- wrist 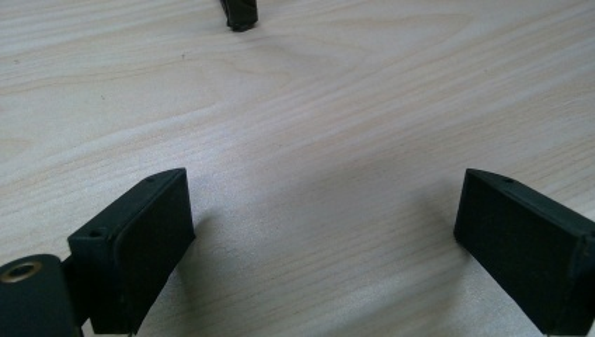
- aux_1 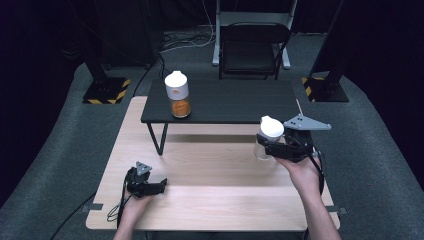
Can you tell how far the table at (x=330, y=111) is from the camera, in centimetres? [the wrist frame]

13.6cm

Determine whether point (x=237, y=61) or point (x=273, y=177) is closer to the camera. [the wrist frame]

Point (x=273, y=177)

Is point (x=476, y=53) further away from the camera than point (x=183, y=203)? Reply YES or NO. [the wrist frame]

YES

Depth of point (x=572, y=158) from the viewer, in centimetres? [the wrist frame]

12.7cm

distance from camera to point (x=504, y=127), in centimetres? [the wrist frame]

13.4cm

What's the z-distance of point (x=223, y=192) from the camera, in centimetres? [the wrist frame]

11.5cm

